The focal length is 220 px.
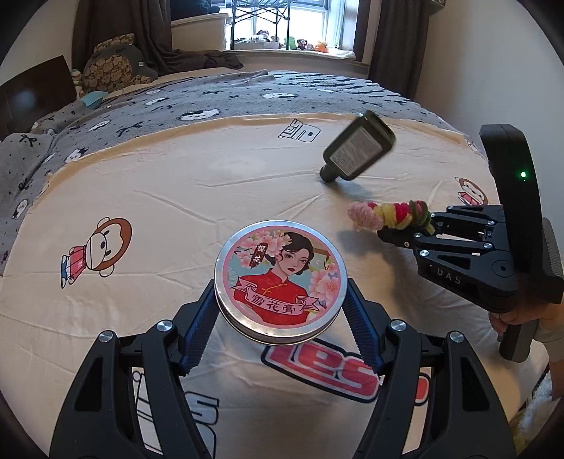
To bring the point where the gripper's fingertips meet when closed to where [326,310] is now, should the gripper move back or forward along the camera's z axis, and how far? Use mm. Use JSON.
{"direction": "back", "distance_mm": 37}

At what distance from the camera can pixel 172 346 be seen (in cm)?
6.5

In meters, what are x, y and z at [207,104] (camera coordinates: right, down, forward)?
(-0.191, -0.312, 0.465)

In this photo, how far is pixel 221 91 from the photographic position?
1.835ft

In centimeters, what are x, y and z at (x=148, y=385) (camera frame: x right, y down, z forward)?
(-4.0, 4.7, 4.3)

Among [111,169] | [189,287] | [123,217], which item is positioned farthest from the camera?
[111,169]

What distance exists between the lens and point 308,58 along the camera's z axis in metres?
1.189

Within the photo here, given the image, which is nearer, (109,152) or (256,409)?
(256,409)

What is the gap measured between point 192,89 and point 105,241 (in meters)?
0.680

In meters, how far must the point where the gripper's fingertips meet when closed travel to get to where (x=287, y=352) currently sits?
0.053

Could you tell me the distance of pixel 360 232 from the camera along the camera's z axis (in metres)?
0.214

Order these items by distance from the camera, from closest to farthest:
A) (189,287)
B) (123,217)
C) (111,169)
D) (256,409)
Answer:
1. (256,409)
2. (189,287)
3. (123,217)
4. (111,169)

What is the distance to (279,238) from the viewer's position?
4.67 inches

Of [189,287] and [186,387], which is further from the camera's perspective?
[189,287]

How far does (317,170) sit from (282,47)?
207.3 cm

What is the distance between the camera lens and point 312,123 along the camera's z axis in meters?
0.391

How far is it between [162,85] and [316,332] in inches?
48.78

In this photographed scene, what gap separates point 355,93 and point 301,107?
390 mm

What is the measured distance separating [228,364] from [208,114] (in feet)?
1.529

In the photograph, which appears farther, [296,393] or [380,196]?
[380,196]

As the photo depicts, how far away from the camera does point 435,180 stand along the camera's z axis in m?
0.300

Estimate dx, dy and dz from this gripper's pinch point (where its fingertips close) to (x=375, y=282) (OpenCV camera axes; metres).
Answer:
(0.083, 0.014, 0.046)

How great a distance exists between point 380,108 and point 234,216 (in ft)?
1.869

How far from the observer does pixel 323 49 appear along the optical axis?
61.15 inches

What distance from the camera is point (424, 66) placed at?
1102mm

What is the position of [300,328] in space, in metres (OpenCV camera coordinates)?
(0.008, 0.044, 0.087)

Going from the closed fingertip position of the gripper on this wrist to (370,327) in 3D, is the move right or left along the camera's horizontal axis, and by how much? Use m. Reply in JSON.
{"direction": "right", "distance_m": 0.035}
